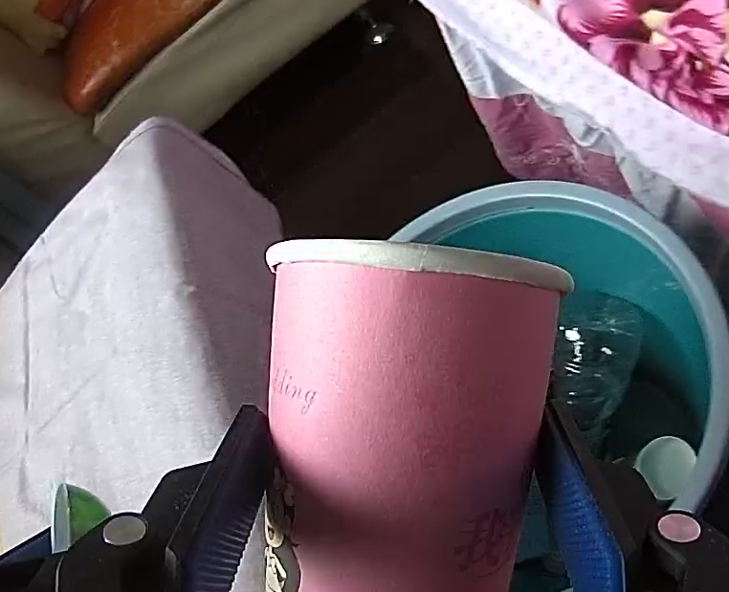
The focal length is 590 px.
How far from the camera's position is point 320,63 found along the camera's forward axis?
1.32 meters

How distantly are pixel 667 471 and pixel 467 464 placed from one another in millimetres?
305

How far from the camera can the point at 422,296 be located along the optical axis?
95 millimetres

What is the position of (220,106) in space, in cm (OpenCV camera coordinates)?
(-29.7, -38.1, 113.1)

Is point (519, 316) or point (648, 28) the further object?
point (648, 28)

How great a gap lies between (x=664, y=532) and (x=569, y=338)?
0.970ft

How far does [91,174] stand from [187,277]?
36.68 inches

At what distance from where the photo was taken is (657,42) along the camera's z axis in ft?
0.74

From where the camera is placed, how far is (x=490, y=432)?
0.10 m

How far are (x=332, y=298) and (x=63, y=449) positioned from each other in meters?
0.34

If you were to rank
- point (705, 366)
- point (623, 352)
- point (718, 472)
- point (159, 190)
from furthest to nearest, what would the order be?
point (159, 190), point (623, 352), point (705, 366), point (718, 472)

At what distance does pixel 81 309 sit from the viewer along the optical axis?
41.5 centimetres

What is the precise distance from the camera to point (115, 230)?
43.6cm

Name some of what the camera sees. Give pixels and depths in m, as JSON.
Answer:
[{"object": "teal bin", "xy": [710, 342], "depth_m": 0.227}, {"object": "upright pink paper cup", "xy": [408, 467], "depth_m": 0.096}]

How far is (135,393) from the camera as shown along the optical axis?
333mm

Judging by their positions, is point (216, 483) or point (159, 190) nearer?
point (216, 483)

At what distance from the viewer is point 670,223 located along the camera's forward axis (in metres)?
0.35

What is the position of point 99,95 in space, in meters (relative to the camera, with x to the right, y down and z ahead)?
(-0.528, -0.388, 1.032)
